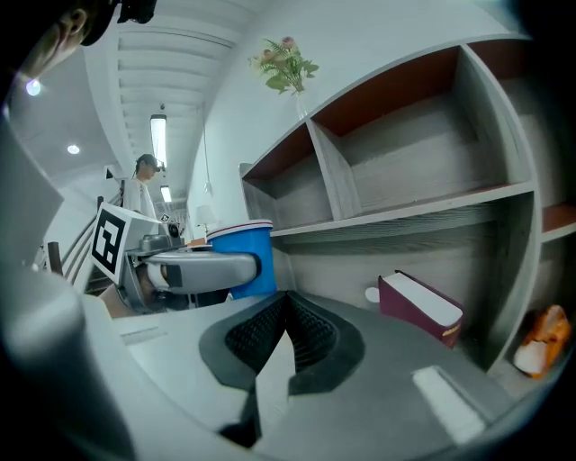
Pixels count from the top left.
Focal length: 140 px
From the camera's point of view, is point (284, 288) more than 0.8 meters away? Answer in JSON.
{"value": false}
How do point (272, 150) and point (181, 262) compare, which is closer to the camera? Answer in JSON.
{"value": "point (181, 262)"}
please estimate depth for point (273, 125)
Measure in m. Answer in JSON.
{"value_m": 0.475}
